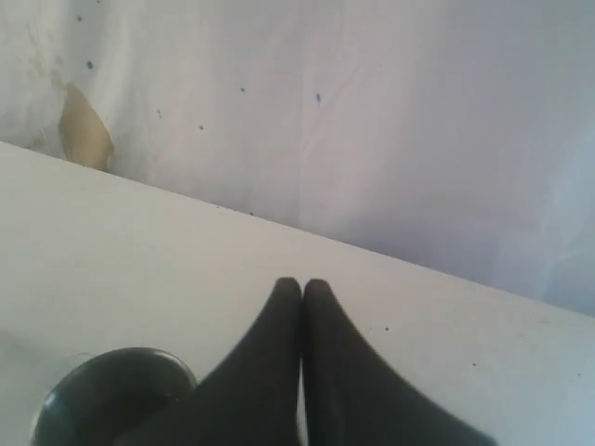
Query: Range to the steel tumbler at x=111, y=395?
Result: Around 30.2 centimetres
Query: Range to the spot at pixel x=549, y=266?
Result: Around 53.4 centimetres
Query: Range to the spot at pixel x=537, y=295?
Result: Around 55.6 centimetres
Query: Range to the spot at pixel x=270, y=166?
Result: Around 62.1 centimetres
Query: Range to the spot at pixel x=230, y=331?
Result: Around 47.2 centimetres
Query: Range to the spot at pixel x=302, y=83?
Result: Around 54.3 centimetres
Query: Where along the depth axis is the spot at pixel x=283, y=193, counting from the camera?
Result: Around 63.6 centimetres
